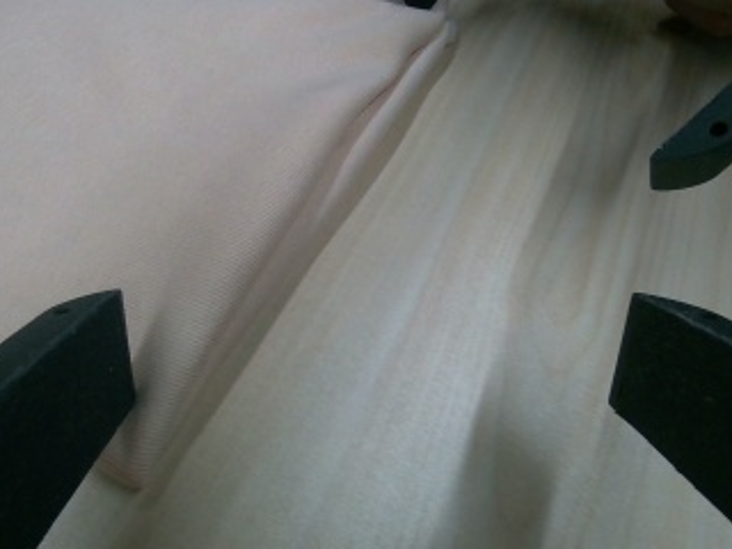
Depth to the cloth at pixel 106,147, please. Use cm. 12.3
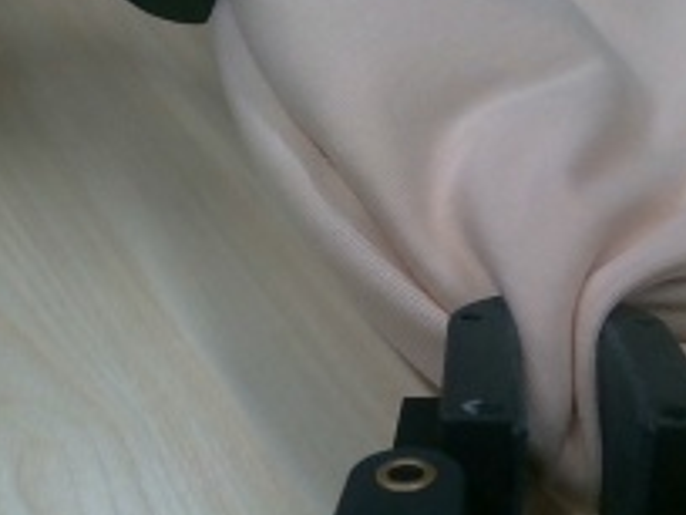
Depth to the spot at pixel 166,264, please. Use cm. 17.9
